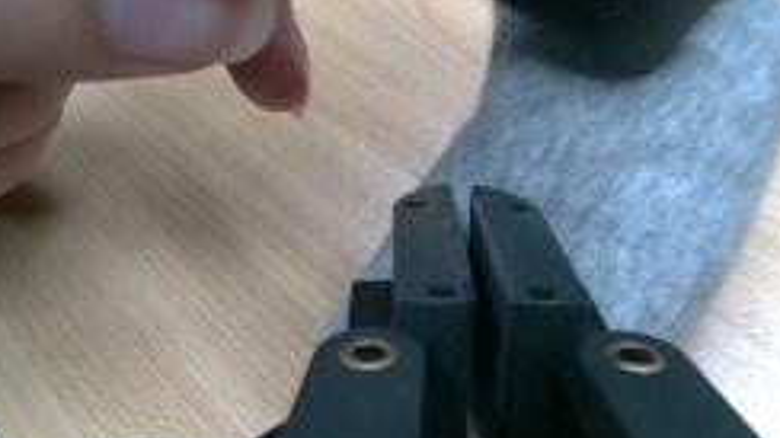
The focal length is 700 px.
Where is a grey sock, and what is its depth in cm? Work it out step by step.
Location: (640, 155)
Opposite edges: (489, 63), (762, 189)
Size in the image = sqrt((762 - 489)^2 + (189 - 63)^2) = 301 px
Physical size ≈ 4.6 cm
Distance = focal length * physical size / size in the image = 700 * 4.6 / 301 = 10.7 cm
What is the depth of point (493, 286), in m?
0.08
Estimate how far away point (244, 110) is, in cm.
16.8
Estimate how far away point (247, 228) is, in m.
0.15
